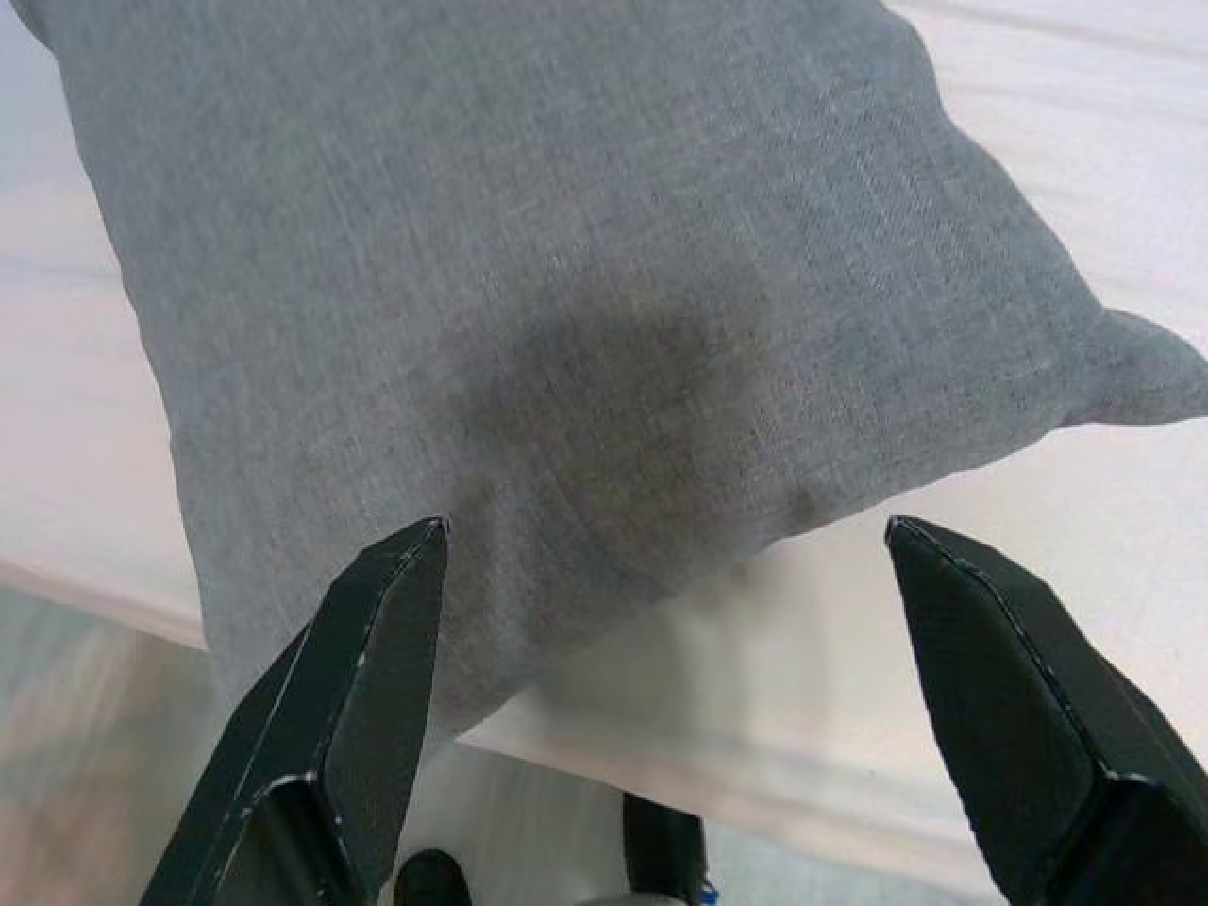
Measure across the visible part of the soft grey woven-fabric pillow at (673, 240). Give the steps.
Physical size ≈ 21.1 cm
Edge pixels: (163, 390), (980, 151)
Size in pixels = √((980 − 163)² + (390 − 151)²) = 851 px
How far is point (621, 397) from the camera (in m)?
0.164
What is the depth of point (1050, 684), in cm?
7.6
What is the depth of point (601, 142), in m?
0.170
